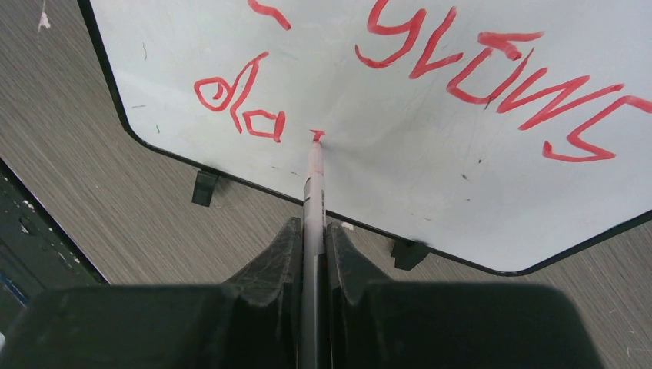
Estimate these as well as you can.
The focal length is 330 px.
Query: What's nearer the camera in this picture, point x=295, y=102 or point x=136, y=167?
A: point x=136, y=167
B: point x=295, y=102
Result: B
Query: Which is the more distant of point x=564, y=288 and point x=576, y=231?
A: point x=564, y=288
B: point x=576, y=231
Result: A
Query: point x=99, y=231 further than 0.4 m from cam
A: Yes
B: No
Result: B
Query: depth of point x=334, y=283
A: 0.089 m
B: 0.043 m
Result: A
